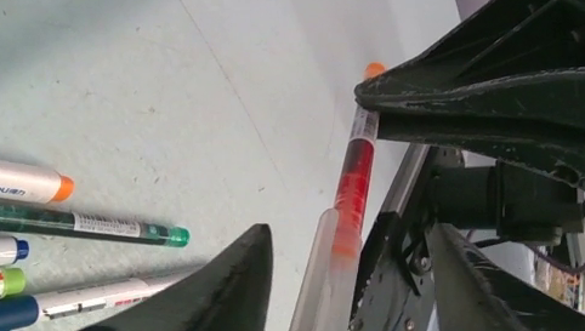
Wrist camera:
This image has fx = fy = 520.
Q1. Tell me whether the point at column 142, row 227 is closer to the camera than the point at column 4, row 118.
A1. Nope.

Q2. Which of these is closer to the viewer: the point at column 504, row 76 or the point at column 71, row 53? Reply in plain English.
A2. the point at column 504, row 76

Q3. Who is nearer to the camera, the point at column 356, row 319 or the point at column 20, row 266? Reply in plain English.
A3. It's the point at column 20, row 266.

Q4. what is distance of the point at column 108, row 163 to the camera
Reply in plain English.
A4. It's 9.1 in away.

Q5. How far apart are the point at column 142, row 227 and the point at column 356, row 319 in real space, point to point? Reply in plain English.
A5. Approximately 8.2 in.

